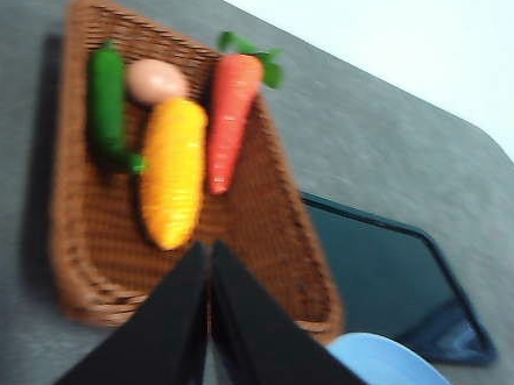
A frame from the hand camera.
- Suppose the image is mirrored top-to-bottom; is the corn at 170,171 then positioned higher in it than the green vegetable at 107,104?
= yes
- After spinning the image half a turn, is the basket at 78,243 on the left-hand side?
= no
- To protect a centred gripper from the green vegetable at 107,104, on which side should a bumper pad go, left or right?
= left
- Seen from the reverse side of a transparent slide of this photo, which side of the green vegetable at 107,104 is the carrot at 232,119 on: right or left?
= left
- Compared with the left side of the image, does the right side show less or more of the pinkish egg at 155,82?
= less
